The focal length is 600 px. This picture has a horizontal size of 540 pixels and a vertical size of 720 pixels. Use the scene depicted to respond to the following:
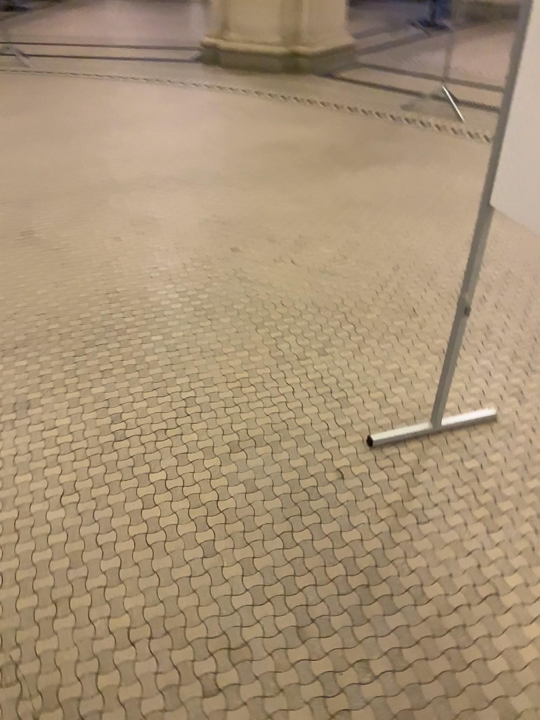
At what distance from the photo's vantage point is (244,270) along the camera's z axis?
103 inches

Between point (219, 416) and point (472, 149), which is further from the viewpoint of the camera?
point (472, 149)

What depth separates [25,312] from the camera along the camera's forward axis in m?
2.37

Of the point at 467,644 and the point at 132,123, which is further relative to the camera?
the point at 132,123

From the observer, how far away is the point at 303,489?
164 centimetres

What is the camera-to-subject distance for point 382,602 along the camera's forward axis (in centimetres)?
138

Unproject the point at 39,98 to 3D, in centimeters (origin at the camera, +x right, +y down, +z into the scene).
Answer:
(-189, -210, 493)

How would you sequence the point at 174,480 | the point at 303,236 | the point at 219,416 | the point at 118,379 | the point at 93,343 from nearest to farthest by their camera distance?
the point at 174,480, the point at 219,416, the point at 118,379, the point at 93,343, the point at 303,236

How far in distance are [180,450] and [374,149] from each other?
9.33 feet

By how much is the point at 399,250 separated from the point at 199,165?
1.52 meters

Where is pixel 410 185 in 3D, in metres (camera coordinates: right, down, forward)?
(0.81, -0.95, 3.39)

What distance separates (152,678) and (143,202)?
250 cm

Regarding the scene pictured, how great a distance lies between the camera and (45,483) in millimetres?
1669

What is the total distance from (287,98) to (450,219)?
245 cm

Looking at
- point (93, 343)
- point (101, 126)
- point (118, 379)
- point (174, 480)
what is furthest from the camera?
point (101, 126)

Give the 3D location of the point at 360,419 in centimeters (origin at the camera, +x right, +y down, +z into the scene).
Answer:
(28, 21, 186)

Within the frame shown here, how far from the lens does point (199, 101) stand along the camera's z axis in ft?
15.8

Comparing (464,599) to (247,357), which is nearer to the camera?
(464,599)

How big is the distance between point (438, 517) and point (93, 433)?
1031 millimetres

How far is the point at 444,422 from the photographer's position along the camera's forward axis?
5.94 feet

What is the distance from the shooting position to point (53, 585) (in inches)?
55.9

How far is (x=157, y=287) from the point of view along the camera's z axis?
8.23 feet

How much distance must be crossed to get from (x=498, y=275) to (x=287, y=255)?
926mm
